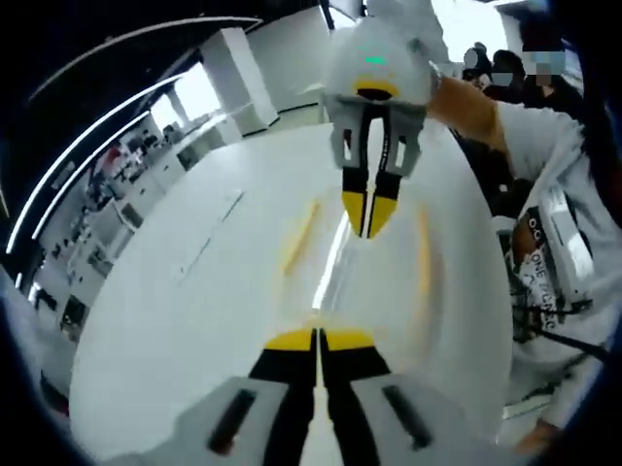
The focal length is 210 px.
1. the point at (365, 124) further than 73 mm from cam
Yes.
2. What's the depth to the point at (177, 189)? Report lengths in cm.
Looks like 80.3 cm.
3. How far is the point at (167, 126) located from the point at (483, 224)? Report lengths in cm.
That's roughly 555.1 cm.
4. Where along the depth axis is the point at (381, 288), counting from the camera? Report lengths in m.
Roughly 0.248 m.
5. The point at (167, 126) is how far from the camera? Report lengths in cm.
The depth is 343.9 cm.
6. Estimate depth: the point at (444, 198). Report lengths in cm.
Roughly 31.7 cm.
